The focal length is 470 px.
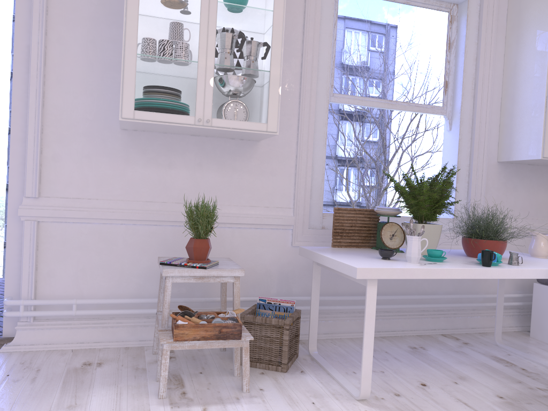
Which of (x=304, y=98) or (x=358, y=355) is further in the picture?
(x=304, y=98)

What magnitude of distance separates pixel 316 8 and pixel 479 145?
4.97 ft

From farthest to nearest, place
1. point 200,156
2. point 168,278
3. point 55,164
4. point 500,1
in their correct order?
point 500,1, point 200,156, point 55,164, point 168,278

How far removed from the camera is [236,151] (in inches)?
114

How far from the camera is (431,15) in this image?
342cm

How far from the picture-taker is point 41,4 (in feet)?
8.31

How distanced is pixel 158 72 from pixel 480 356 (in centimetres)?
247

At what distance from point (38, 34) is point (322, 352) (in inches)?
93.2

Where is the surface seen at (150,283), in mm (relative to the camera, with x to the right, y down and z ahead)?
(-727, 457, 2787)

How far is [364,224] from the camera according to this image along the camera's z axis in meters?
2.83

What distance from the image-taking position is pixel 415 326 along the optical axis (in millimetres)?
3297

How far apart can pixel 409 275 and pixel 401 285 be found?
1209 mm

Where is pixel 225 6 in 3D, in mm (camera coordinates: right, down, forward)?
(-250, -1026, 2448)

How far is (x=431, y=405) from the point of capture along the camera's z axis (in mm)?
2142

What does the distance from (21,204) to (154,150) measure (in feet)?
2.56

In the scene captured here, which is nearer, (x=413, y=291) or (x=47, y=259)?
(x=47, y=259)

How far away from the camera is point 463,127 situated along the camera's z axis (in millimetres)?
3412

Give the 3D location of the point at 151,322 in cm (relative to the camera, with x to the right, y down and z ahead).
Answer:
(-72, 69, 279)

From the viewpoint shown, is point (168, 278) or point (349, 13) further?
point (349, 13)

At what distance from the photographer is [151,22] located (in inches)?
92.4

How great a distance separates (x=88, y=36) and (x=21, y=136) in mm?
661

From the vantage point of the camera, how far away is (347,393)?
222cm

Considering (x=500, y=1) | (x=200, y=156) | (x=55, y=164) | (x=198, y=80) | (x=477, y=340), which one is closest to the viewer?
(x=198, y=80)
